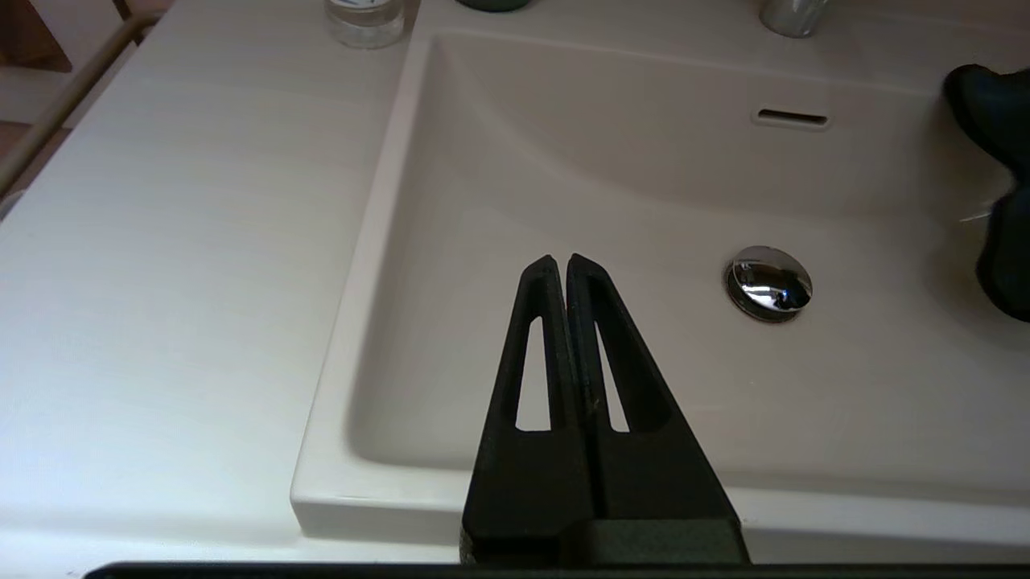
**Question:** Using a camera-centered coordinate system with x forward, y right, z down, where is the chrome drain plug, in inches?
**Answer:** (17.0, 8.2, -0.6)

